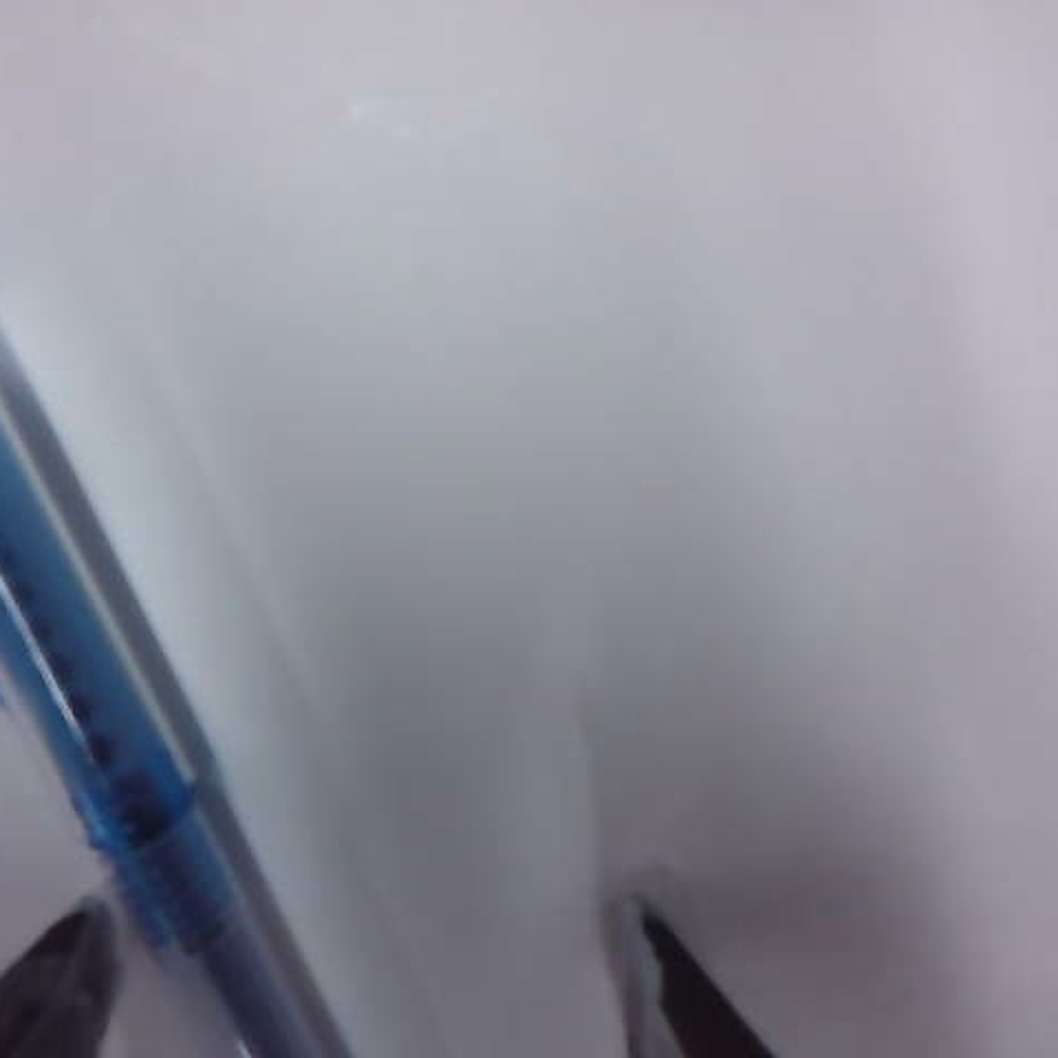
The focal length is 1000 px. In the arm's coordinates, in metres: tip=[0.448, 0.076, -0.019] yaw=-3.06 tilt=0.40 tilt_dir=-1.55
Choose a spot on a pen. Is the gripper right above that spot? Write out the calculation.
Pen: pixel (12, 598)
Spot straight below the gripper: (360, 821)
Offset right in the image ≈ -0.036 m
Offset up in the image ≈ 0.028 m
Image right, in the arm's axes = (cos(yaw), sin(yaw)) = (cos(-3.06), sin(-3.06)) = (-0.997, -0.082)
Image up, in the arm's axes = (-sin(yaw), cos(yaw)) = (0.082, -0.997)
Move = offset right × image right + offset up × image up = -0.036 × (-0.997, -0.082) + 0.028 × (0.082, -0.997) = (0.038, -0.025) m
Target = tip + move = (0.448, 0.076) + (0.038, -0.025) = (0.486, 0.051) m
Distance to move = √(0.038² + (-0.025)²) = 0.045 m
Lined up (within 0.02 m)? 0.045 ≥ 0.02, so no
